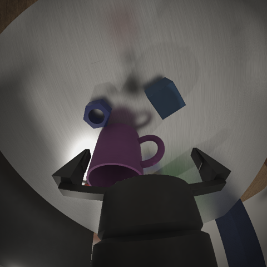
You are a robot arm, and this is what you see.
the nut at <94, 119> depth - 196 mm
greater camera distance (the mug at <121, 152>, point <53, 170>) - point <53, 170>
the cube at <165, 97> depth (from camera) - 151 mm
point <39, 51> camera depth - 133 mm
distance between the cube at <165, 97> and point <173, 33> - 99 mm
far object point <11, 193> vs point <173, 33> - point <11, 193>
